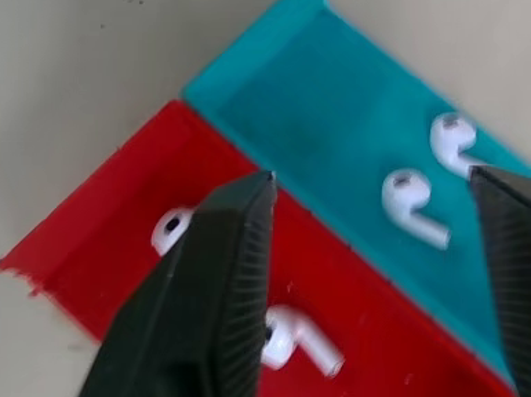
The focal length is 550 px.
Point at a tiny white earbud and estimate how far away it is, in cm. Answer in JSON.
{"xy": [404, 186], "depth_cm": 19.5}
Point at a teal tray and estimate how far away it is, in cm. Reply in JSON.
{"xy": [304, 94], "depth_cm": 21.3}
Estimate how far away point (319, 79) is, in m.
0.22
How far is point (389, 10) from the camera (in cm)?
23.3
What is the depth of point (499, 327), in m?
0.09
